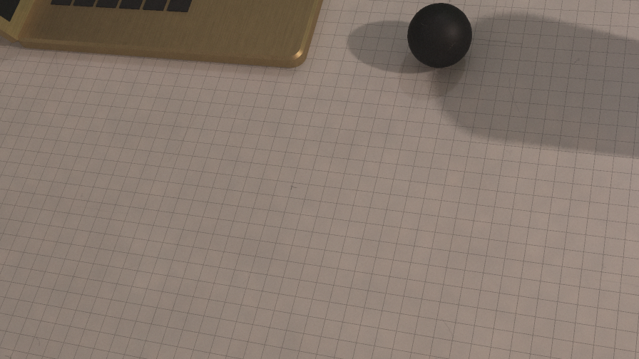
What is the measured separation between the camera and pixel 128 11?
611 millimetres

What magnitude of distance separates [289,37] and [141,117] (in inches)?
4.46

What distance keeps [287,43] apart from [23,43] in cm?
20.4

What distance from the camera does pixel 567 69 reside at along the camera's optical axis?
524 millimetres

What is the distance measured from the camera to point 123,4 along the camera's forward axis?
0.614m

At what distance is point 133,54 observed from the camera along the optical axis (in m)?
0.601

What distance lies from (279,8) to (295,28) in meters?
0.023

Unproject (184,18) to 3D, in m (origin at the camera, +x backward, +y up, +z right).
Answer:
(-0.596, 0.112, -0.094)

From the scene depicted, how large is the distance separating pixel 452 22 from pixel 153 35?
0.691ft

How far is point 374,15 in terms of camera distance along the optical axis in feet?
1.890

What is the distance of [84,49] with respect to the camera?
611mm

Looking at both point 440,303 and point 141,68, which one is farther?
point 141,68

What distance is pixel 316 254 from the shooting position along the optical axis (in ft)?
1.647

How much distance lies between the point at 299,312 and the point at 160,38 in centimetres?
22.5

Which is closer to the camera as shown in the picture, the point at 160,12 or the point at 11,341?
the point at 11,341

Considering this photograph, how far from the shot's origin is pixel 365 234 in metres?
0.501

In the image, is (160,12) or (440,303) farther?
(160,12)

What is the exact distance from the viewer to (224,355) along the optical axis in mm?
485

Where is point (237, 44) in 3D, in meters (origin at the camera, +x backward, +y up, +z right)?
(-0.574, 0.090, -0.055)

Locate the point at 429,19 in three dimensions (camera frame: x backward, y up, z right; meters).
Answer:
(-0.515, 0.096, 0.066)

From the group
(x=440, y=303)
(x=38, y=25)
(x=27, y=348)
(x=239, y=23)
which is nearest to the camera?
(x=440, y=303)

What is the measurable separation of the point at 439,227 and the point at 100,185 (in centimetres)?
22.3

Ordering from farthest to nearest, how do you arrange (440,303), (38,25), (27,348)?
(38,25)
(27,348)
(440,303)
